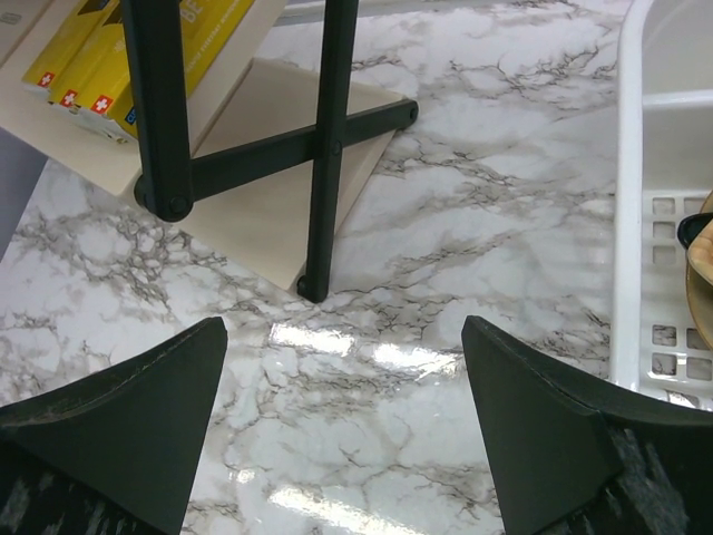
Relative to the camera, the point at (506, 420) sits at a depth of 4.2 in.
The distance between the lens and the point at (93, 289) is 22.8 in.
A straight line from the point at (506, 420) to the point at (93, 289) would be 24.2 in long.
Seen from the camera, the point at (313, 113) lies at a depth of 19.8 in.
Measured point to point, the point at (565, 207) and the point at (36, 36) are 18.9 in apart.
Measured in 3D, the distance from the point at (313, 113) to the point at (314, 411) is 12.9 in.
From where the picture was taken, the point at (565, 207) is about 15.6 in away.
The depth of the point at (36, 36) is 14.3 in.
